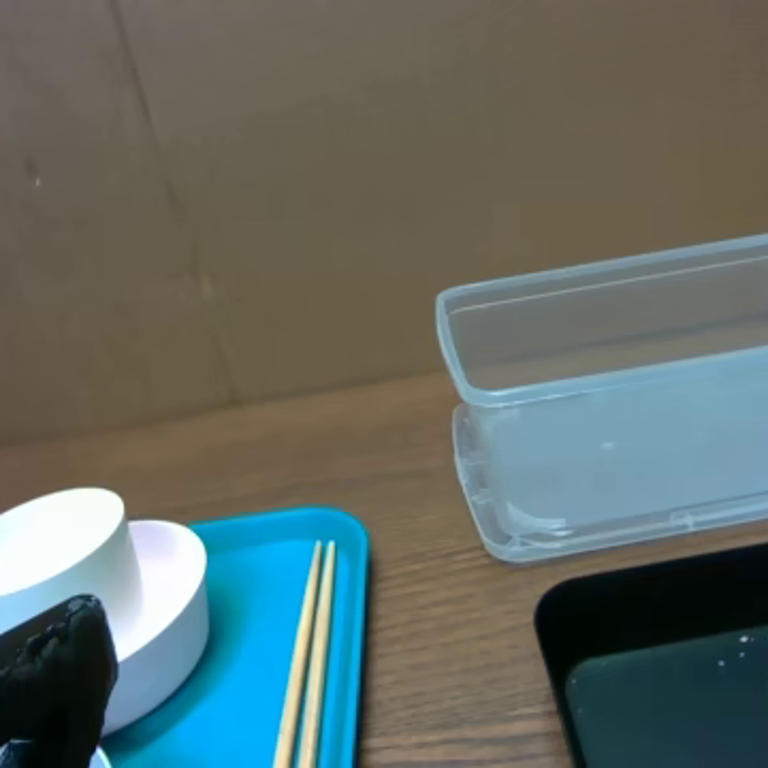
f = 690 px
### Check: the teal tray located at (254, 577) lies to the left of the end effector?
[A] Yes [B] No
[A] Yes

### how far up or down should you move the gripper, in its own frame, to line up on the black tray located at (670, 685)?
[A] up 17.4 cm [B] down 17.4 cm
[B] down 17.4 cm

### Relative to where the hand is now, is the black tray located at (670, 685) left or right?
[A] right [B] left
[A] right

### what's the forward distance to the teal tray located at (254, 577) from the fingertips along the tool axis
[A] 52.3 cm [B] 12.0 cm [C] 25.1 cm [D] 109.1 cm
[C] 25.1 cm

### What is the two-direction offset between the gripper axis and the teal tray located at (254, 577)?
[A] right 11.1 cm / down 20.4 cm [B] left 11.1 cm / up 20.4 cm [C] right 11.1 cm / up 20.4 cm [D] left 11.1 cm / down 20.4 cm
[D] left 11.1 cm / down 20.4 cm

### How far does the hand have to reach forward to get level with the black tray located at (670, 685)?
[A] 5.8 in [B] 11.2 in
[A] 5.8 in

